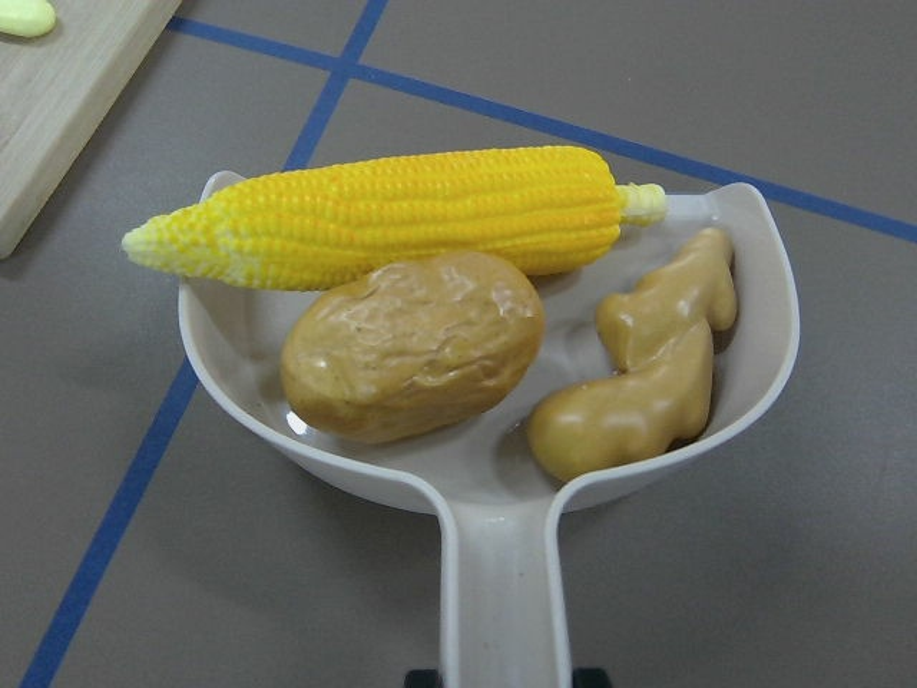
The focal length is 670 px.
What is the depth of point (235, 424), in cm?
26.8
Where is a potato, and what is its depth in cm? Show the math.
Position in the image: (416, 347)
Edges: (282, 385), (542, 308)
Span in pixels = √((542 − 282)² + (385 − 308)²) = 271 px
True span ≈ 8.6 cm
Distance = focal length × true span ÷ span in pixels = 670 × 8.6 ÷ 271 = 21.3 cm
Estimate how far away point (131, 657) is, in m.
0.235
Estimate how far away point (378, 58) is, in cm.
34.0
